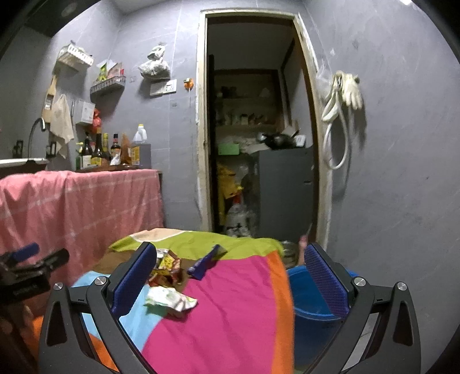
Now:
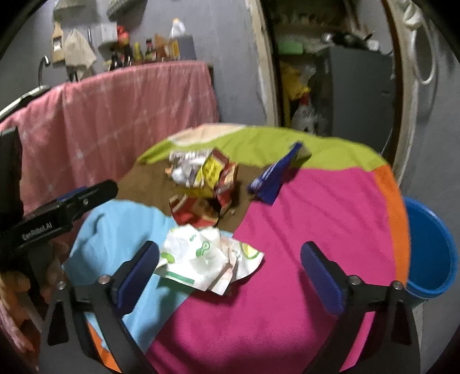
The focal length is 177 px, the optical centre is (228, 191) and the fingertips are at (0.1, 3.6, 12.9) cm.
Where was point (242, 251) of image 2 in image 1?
[186, 298]
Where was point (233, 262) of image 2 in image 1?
[183, 300]
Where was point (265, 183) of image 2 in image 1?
[196, 269]
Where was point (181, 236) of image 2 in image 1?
[158, 290]
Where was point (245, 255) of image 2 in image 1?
[188, 300]
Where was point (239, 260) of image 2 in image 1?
[185, 301]
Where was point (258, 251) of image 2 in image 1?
[194, 299]
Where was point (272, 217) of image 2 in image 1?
[201, 286]
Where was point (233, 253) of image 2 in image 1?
[183, 297]
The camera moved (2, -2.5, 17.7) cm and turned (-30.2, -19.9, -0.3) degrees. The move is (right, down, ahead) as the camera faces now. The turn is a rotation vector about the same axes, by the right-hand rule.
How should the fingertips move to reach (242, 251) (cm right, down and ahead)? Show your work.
Match in image 1: (186, 298)
Lens distortion: too large to triangulate
Depth by eye ~ 13.8 cm
Right of the camera ~ 1.2 cm
Down from the camera ~ 4.9 cm
From the fingertips = (right, down, depth) - fingertips = (1.2, 4.9, 13.8) - (0.1, 3.6, 12.9) = (1.1, 1.3, 0.9) cm
Would the fingertips close on that exact spot? maybe
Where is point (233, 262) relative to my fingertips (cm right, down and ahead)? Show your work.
Match in image 1: (183, 300)
Lens distortion: too large to triangulate
Depth by eye ~ 12.1 cm
Right of the camera ~ 0.4 cm
Down from the camera ~ 5.1 cm
From the fingertips = (right, down, depth) - fingertips = (0.4, 5.1, 12.1) - (0.1, 3.6, 12.9) = (0.3, 1.5, -0.8) cm
Would the fingertips close on that exact spot? maybe
